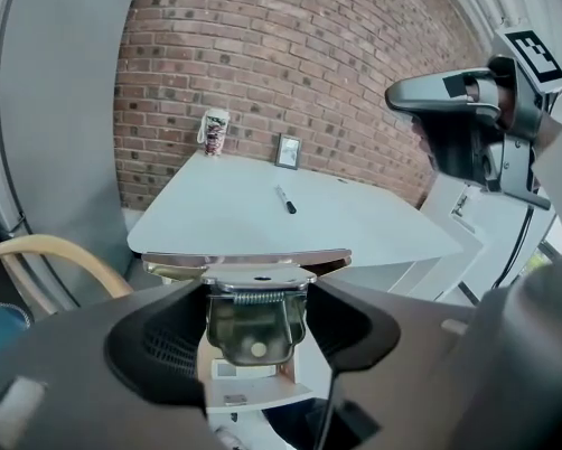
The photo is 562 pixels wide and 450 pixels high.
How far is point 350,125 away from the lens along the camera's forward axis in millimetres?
758

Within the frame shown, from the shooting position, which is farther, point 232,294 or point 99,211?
point 99,211

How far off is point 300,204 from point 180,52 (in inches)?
28.91

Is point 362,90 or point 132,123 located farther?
point 362,90

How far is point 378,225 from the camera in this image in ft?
1.71

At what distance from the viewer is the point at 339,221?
0.46m

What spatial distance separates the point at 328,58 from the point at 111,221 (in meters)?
1.23

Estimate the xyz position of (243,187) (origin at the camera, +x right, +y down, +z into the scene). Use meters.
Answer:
(-0.105, -0.105, 0.460)

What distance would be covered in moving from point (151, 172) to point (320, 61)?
3.061 ft

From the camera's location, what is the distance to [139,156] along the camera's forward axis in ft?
1.86

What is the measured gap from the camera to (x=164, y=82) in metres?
0.42

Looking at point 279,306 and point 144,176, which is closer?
point 279,306

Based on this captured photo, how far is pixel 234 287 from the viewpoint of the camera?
74 mm

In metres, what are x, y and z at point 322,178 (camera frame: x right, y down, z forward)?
(0.201, -0.215, 0.777)

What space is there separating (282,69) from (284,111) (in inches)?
6.98

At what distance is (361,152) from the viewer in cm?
87.1

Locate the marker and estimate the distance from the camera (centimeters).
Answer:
(284, 199), 45.3 centimeters

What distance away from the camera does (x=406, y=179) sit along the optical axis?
3.648 ft
